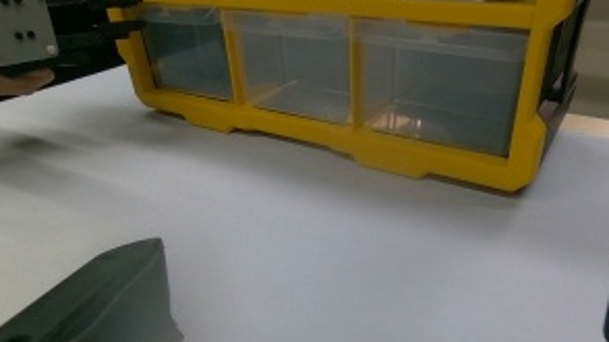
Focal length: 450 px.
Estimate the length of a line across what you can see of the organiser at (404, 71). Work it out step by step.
Actual size ~ 39.7 cm
Opposite edges: (135, 82), (574, 82)
Apparent size = 574 - 135 = 439 px
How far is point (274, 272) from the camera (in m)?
0.25
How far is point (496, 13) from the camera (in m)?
0.25
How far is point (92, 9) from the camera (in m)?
0.40
